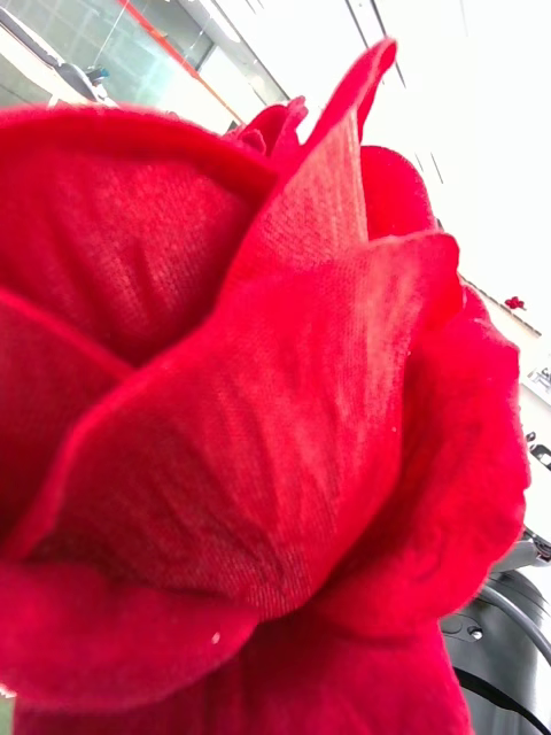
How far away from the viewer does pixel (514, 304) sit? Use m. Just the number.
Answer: 5.0
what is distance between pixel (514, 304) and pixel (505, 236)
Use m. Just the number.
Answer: 0.9
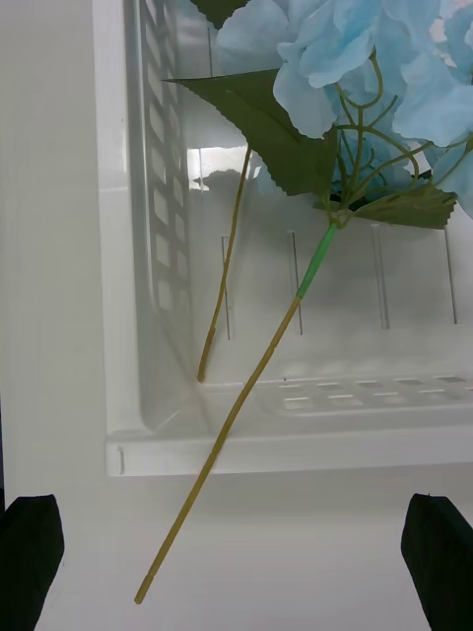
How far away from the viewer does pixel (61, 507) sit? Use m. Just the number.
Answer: 0.3
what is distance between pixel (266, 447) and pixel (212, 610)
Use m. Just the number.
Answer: 0.2
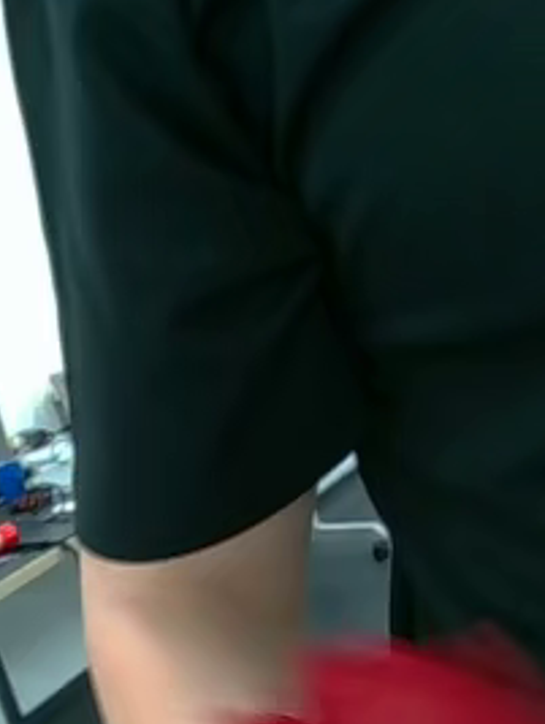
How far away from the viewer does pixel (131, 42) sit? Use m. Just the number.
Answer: 0.3
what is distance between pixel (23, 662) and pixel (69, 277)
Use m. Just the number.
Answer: 2.6
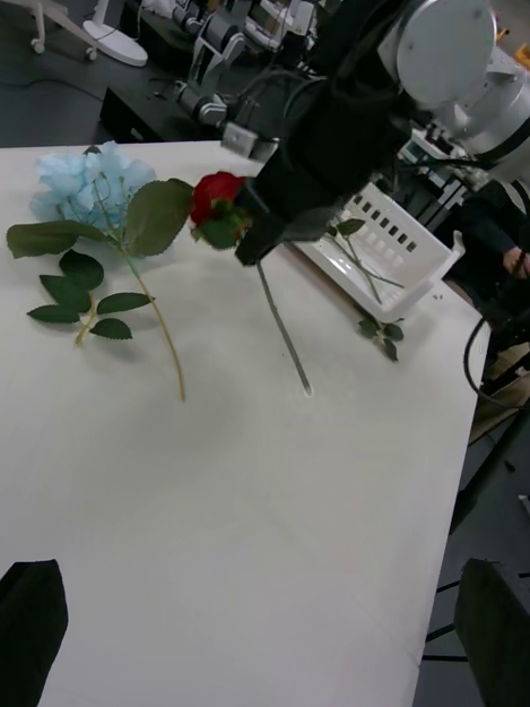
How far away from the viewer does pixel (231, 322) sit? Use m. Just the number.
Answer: 0.6
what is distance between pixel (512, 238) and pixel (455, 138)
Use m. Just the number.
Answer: 1.3
